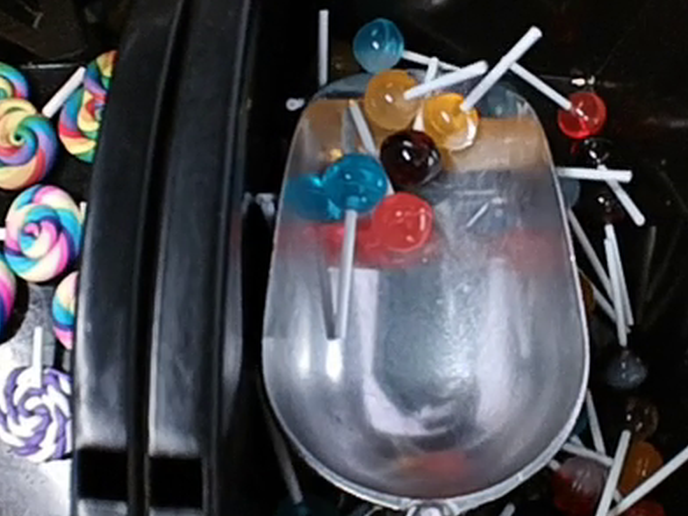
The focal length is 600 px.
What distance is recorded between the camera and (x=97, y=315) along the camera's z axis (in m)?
0.076

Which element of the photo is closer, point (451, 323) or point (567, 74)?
point (451, 323)

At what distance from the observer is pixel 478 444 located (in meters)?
0.101

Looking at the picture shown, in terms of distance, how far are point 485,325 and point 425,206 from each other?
29 millimetres

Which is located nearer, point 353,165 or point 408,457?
point 408,457

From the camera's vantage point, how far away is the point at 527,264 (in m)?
0.117

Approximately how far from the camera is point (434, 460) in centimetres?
9.9

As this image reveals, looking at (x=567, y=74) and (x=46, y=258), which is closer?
(x=46, y=258)

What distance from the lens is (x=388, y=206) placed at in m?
0.125

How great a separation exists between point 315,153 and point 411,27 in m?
0.056

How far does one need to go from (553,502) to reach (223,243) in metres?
0.104

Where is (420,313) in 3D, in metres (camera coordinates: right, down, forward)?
(0.015, 0.011, 0.117)

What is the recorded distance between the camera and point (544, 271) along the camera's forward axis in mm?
115

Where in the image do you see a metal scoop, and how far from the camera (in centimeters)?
(429, 344), 11.4 centimeters

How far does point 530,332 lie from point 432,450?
30 millimetres

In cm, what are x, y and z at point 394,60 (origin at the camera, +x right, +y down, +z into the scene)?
(1.3, -5.4, 15.5)

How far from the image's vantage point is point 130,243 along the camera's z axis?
7.9 centimetres

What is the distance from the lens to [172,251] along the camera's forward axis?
7.9cm
